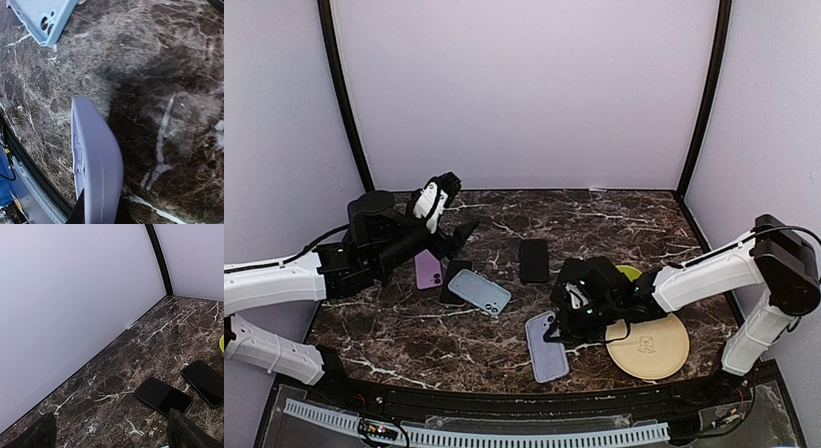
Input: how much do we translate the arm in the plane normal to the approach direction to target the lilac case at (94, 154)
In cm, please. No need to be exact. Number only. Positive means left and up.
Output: [0, 5]
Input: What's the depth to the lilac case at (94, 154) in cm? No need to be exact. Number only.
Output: 6
